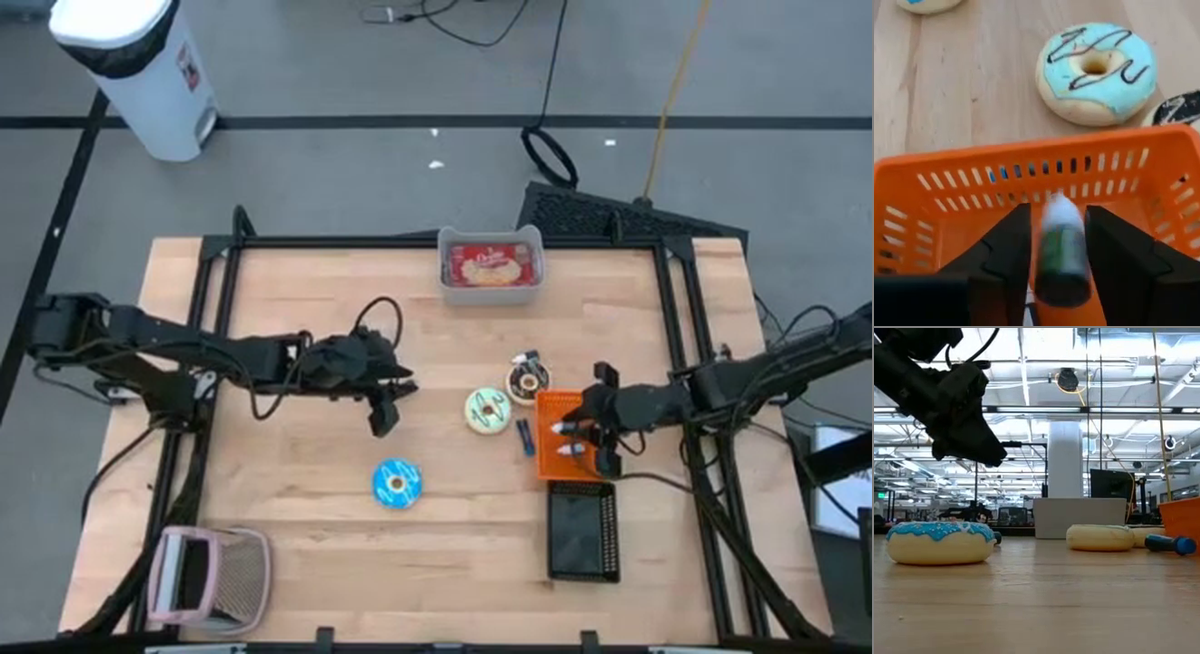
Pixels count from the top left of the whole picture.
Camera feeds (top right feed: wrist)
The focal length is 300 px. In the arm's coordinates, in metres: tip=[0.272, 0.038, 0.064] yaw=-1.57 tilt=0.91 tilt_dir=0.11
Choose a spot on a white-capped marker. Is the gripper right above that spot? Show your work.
White-capped marker: at (1062, 249)
Spot straight below the gripper: (1057, 216)
Offset right in the image: about 0.001 m
Offset up in the image: about -0.014 m
Image right, in the arm's axes = (cos(yaw), sin(yaw)) = (cos(-1.57), sin(-1.57)) = (0.001, -1.000)
Image up, in the arm's axes = (-sin(yaw), cos(yaw)) = (1.000, 0.001)
Move = offset right * image right + offset up * image up = 0.001 * (0.001, -1.000) + (-0.014) * (1.000, 0.001) = (-0.014, -0.001) m
Goal = tip + move = (0.272, 0.038) + (-0.014, -0.001) = (0.258, 0.037) m
Distance to move = sqrt((-0.014)^2 + (-0.001)^2) = 0.014 m
Lined up (within 0.02 m)? 0.014 < 0.02, so yes
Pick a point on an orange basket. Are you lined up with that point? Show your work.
Orange basket: at (964, 182)
Spot straight below the gripper: (1057, 216)
Offset right in the image: about -0.047 m
Offset up in the image: about 0.030 m
Image right, in the arm's axes = (cos(yaw), sin(yaw)) = (cos(-1.57), sin(-1.57)) = (0.001, -1.000)
Image up, in the arm's axes = (-sin(yaw), cos(yaw)) = (1.000, 0.001)
Move = offset right * image right + offset up * image up = -0.047 * (0.001, -1.000) + 0.030 * (1.000, 0.001) = (0.030, 0.047) m
Goal = tip + move = (0.272, 0.038) + (0.030, 0.047) = (0.302, 0.085) m
Distance to move = sqrt(0.030^2 + 0.047^2) = 0.056 m
Lined up (within 0.02 m)? 0.056 >= 0.02, so no
